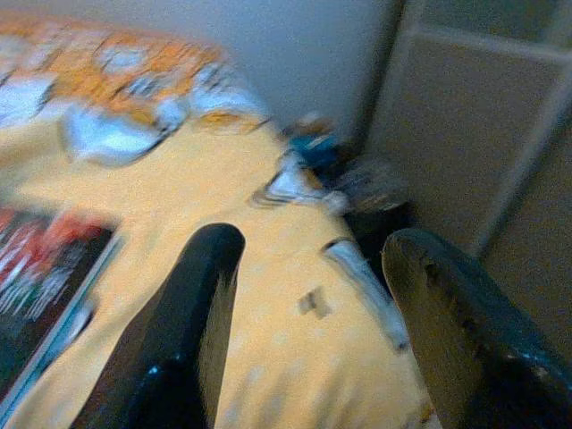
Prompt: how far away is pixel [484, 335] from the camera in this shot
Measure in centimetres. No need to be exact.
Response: 6 centimetres

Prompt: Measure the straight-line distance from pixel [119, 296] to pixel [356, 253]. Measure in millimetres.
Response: 230 millimetres

